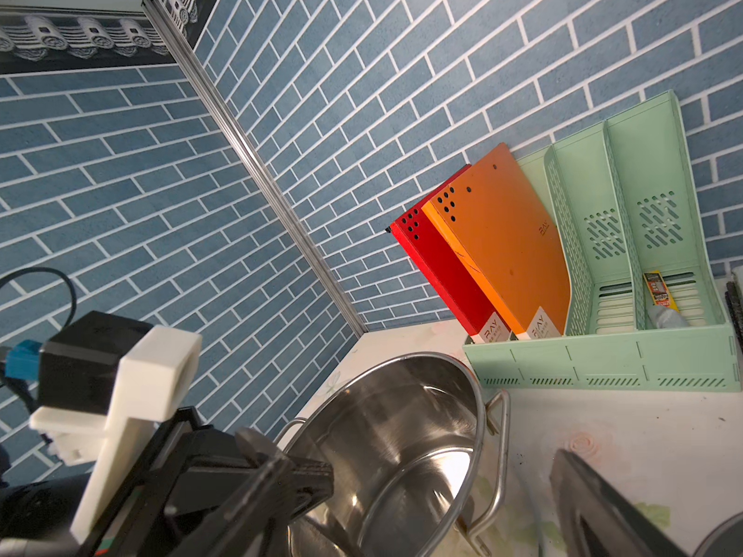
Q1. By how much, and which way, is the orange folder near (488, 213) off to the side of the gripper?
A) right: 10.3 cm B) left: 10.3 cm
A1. A)

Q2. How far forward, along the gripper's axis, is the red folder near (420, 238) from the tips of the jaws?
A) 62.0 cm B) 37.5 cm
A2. B)

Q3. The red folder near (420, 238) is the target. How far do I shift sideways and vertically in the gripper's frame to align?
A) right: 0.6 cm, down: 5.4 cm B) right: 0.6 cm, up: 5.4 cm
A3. A)

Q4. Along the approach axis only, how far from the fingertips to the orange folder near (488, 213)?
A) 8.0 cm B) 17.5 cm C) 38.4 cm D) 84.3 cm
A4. C)

